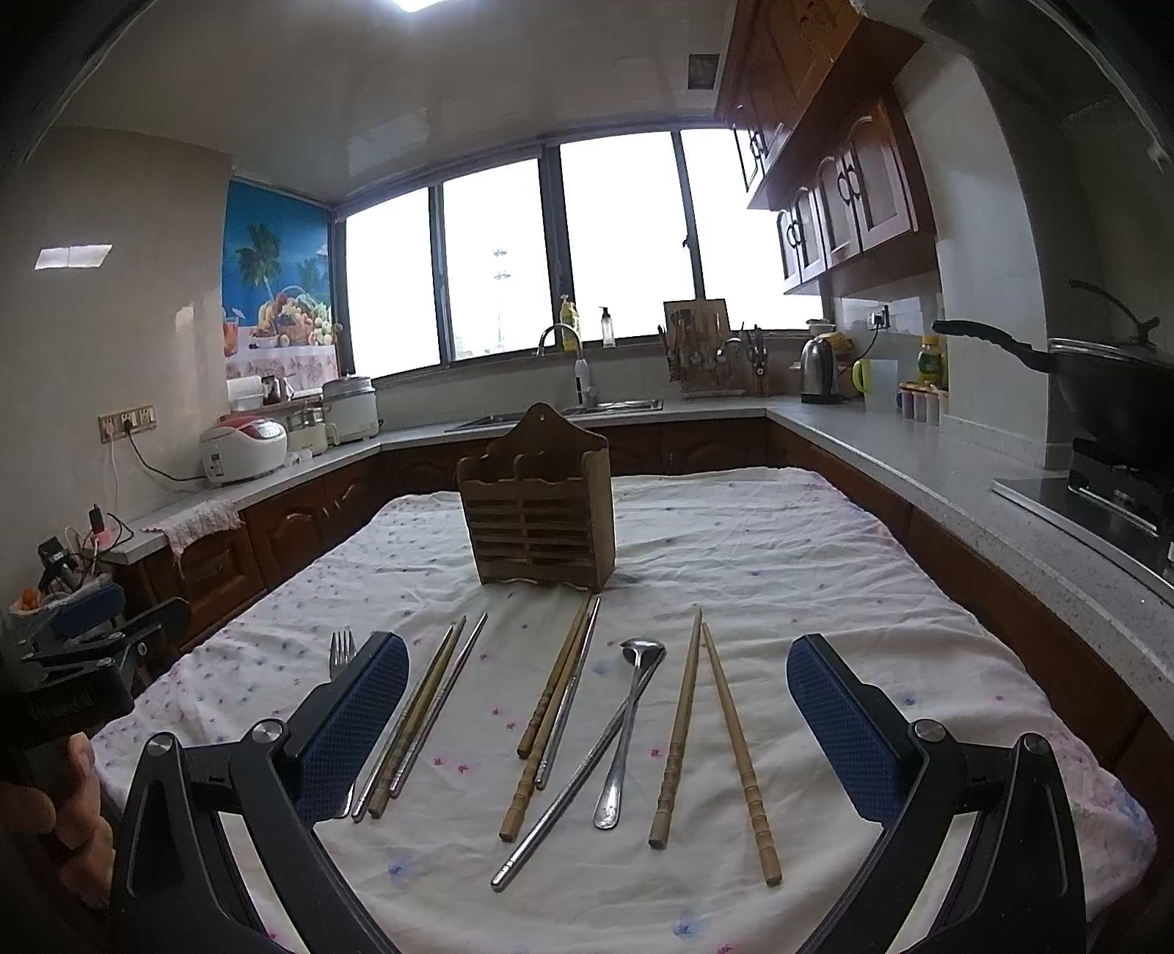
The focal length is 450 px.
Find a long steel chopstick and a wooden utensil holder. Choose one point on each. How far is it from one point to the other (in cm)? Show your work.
Long steel chopstick: at (532, 839), depth ~ 18.1 cm
Wooden utensil holder: at (536, 498), depth ~ 43.6 cm
Gap across the image ~ 17.7 cm
Depth gap = 43.6 - 18.1 = 25.5 cm
Total distance = sqrt(gap across the image**2 + depth gap**2) = sqrt(17.7**2 + 25.5**2) = 31.0 cm
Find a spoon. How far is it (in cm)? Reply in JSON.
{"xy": [633, 647], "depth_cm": 33.7}
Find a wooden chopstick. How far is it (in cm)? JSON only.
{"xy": [764, 839], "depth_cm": 16.1}
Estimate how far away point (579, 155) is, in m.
1.822
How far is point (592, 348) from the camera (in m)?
1.962
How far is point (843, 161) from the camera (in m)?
0.863
